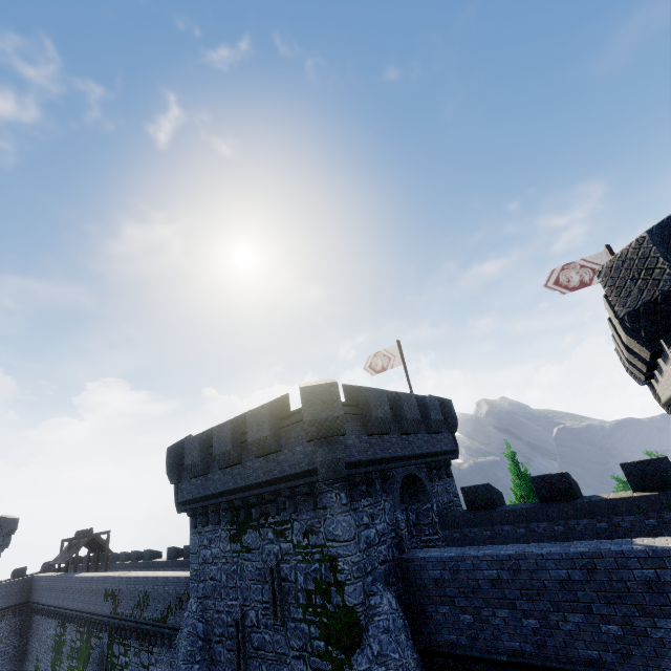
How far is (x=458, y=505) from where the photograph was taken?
674 inches

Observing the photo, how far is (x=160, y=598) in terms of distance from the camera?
70.4ft

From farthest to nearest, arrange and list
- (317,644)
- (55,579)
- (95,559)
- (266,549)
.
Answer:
(95,559) > (55,579) > (266,549) > (317,644)

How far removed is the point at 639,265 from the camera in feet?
21.7

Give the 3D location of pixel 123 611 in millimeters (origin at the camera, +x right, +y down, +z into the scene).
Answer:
(-15395, 20033, 24328)

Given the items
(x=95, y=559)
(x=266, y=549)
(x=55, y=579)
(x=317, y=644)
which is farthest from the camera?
(x=95, y=559)

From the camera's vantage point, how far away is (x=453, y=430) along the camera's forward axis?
18.6 m

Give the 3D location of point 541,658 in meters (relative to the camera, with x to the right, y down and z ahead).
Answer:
(5.55, 8.71, 9.03)

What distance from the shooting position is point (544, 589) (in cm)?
928

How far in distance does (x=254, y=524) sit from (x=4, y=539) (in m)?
46.0

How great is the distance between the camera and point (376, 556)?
11430 mm

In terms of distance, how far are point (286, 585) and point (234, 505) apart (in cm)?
406

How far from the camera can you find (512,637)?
375 inches

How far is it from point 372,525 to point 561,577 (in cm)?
555

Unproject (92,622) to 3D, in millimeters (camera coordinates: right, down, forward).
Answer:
(-20403, 24105, 28203)

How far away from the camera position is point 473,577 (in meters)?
10.5

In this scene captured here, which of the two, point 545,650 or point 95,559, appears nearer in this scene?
point 545,650

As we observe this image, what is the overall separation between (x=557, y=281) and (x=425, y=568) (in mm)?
13454

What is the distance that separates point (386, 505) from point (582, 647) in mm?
6281

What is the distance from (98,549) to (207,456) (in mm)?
37381

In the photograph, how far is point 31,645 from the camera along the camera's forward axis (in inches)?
1478

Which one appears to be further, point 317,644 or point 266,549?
point 266,549

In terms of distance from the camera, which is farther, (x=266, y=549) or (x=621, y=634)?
(x=266, y=549)
